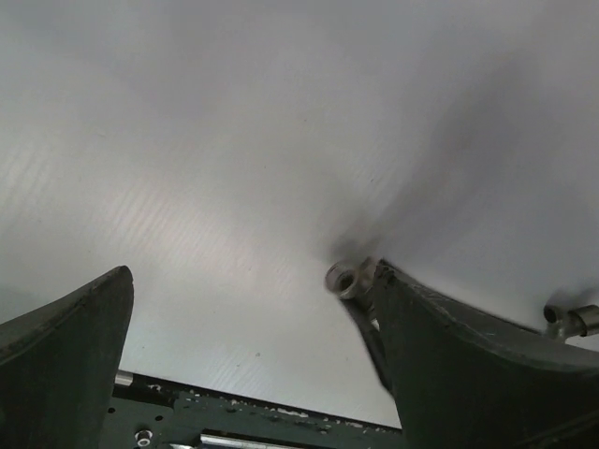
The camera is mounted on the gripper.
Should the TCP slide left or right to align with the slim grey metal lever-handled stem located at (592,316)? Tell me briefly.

Should be right.

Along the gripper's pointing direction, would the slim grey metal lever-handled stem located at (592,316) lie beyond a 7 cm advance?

Yes

